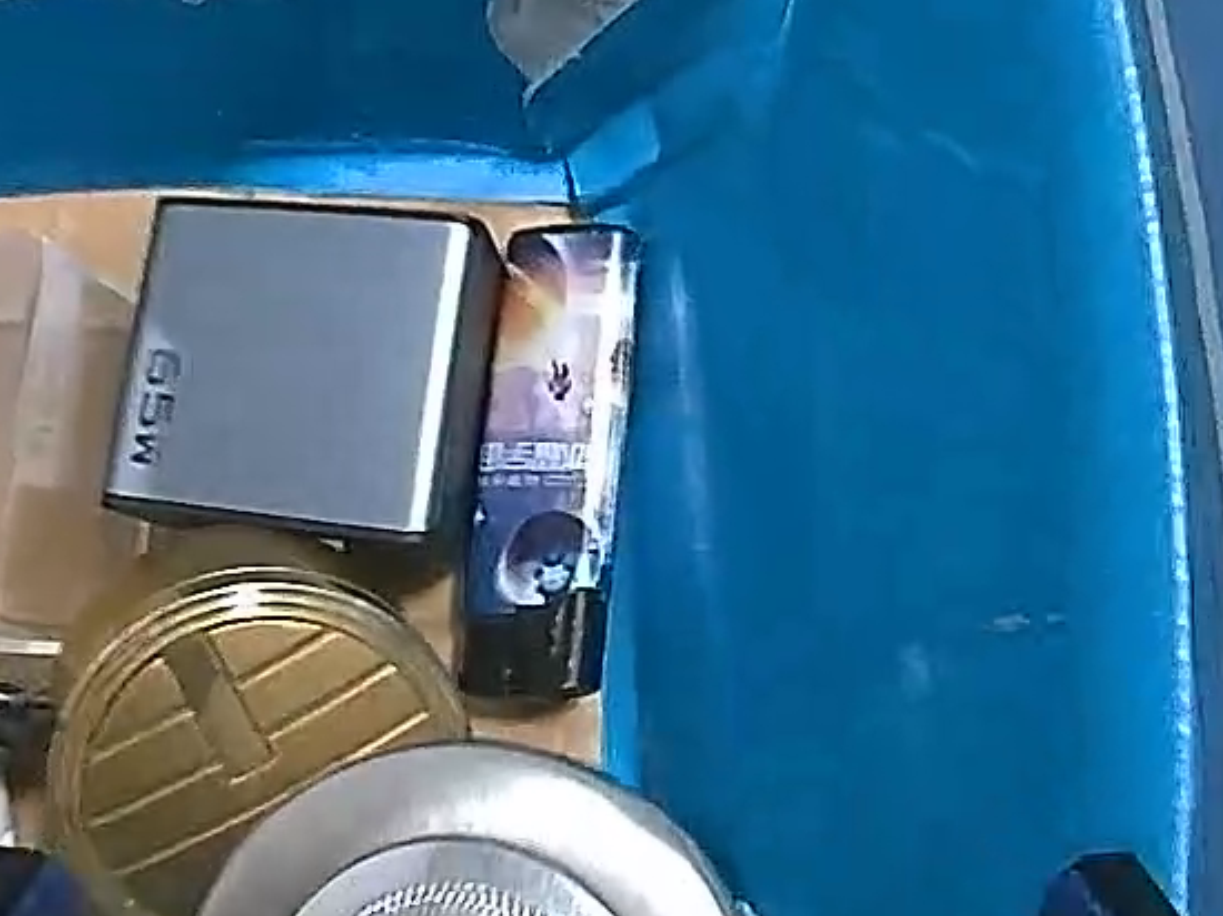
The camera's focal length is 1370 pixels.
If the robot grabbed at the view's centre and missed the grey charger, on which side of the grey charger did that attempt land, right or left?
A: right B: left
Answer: A: right
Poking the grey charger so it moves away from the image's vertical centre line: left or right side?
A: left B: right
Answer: B: right
